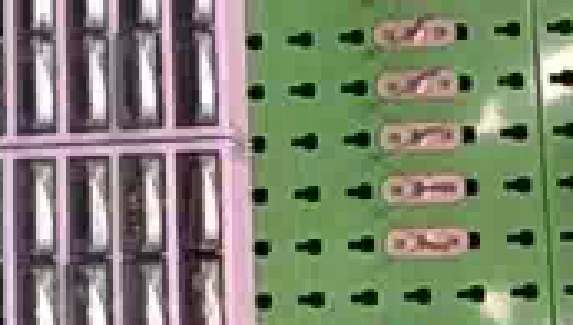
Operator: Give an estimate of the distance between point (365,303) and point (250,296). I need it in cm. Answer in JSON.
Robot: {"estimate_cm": 12.3}
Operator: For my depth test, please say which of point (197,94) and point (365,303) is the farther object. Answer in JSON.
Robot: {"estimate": "point (365,303)"}
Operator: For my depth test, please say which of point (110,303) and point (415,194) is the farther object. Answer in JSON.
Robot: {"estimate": "point (415,194)"}
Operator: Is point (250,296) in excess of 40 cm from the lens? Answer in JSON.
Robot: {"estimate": true}
